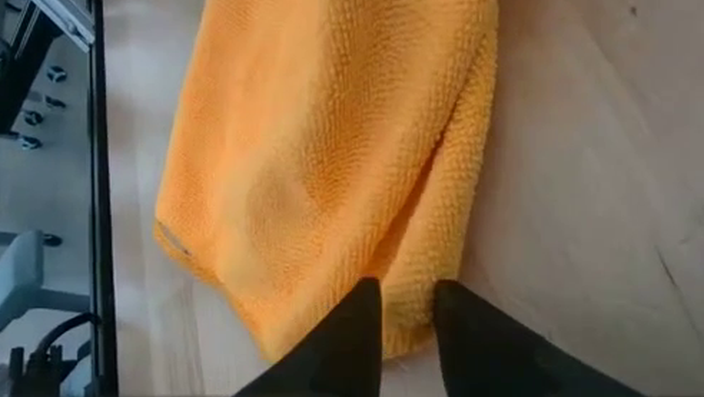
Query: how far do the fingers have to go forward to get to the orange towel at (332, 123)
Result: 4 centimetres
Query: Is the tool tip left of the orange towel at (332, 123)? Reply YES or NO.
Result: NO
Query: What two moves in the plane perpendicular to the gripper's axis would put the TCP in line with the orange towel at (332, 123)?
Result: left: 2 centimetres, then up: 4 centimetres
